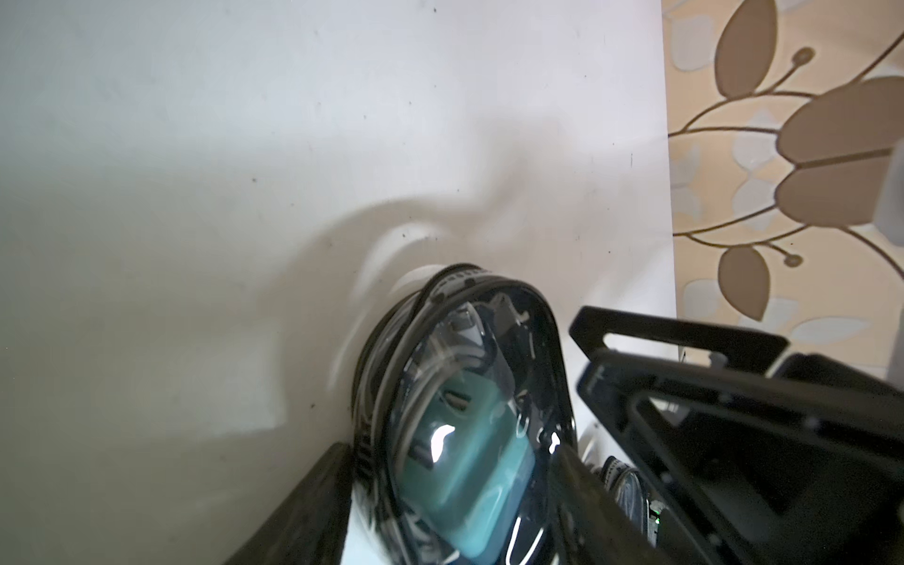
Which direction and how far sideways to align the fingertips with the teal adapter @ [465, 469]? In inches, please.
Right 0.2 inches

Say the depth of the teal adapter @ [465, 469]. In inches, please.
Approx. 3.9 inches

